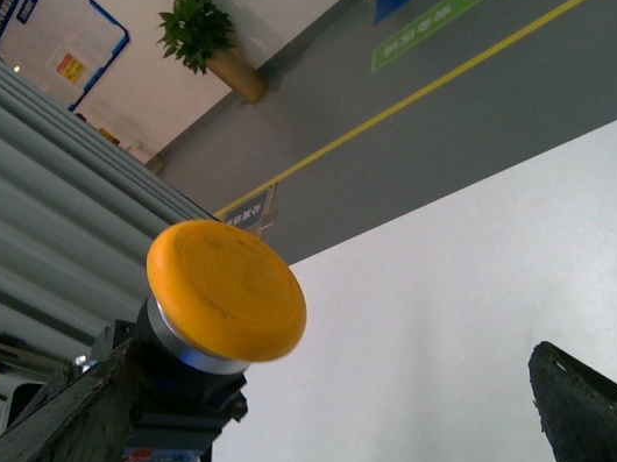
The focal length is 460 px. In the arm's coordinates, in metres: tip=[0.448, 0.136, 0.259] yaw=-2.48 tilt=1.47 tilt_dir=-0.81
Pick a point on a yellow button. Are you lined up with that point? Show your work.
Yellow button: pixel (224, 288)
Going straight down, the gripper lands at: (324, 353)
Error right in the image ~ -0.002 m
Error up in the image ~ 0.002 m
Image right, in the arm's axes = (cos(yaw), sin(yaw)) = (cos(-2.48), sin(-2.48)) = (-0.789, -0.614)
Image up, in the arm's axes = (-sin(yaw), cos(yaw)) = (0.614, -0.789)
Move = error right * image right + error up * image up = -0.002 * (-0.789, -0.614) + 0.002 * (0.614, -0.789) = (0.003, 0.000) m
Target = tip + move = (0.448, 0.136) + (0.003, 0.000) = (0.451, 0.136) m
Distance to move = sqrt(0.003**2 + 0.000**2) = 0.003 m
Lined up (within 0.02 m)? 0.003 < 0.02, so yes
